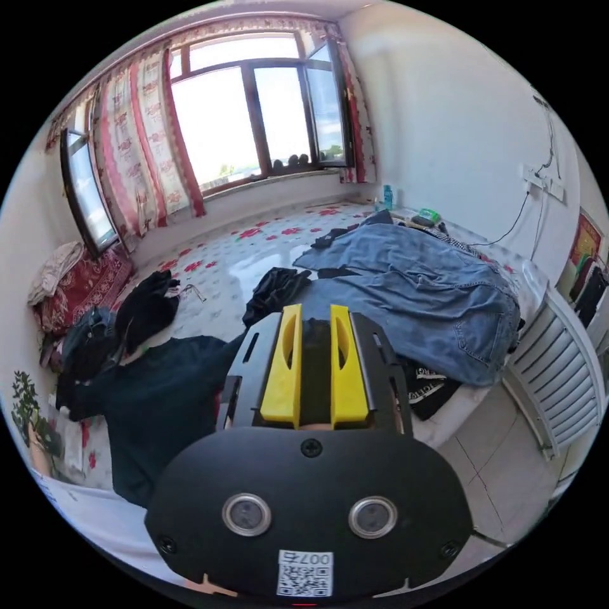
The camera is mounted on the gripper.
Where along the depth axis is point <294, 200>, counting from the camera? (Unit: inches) The depth is 74.2 in.
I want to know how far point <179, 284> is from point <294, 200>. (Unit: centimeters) approx 161.2 cm
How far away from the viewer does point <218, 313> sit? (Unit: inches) Around 31.8 in.
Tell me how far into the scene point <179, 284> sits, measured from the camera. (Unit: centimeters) Estimated at 95.8 cm.
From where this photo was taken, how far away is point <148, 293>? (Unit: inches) Close to 25.8 in.
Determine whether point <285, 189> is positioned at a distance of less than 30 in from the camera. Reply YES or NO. NO.
